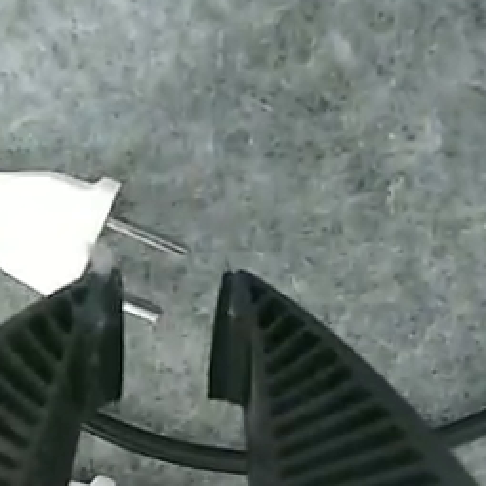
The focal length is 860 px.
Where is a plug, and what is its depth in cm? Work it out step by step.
Pixel: (39, 223)
Opposite edges: (22, 282), (43, 172)
Size in the image = √((43 − 22)² + (282 − 172)²) = 112 px
True size ≈ 2.0 cm
Depth = focal length × true size ÷ size in the image = 860 × 2.0 ÷ 112 = 15.4 cm
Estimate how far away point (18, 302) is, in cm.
16.2
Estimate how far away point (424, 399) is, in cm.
16.6
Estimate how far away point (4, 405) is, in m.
0.100
